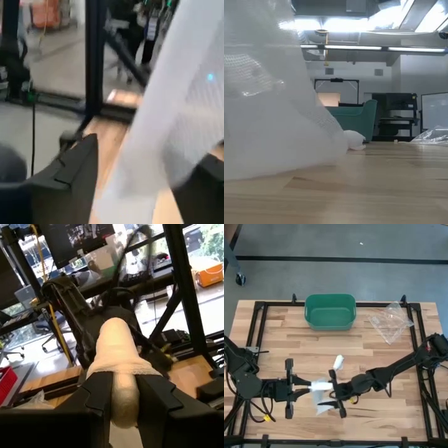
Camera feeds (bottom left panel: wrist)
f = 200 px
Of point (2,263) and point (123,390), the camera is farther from point (2,263).
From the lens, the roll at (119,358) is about 10 cm away.
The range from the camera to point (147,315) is 285 cm.
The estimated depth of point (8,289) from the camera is 313 cm.
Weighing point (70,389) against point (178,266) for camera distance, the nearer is point (178,266).
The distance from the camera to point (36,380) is 94 cm.
